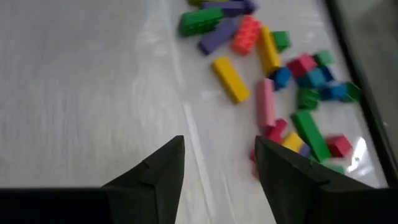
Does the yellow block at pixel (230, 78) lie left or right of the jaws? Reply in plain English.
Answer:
Right, that's it.
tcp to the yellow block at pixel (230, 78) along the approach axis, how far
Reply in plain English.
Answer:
Still 21.3 centimeters.
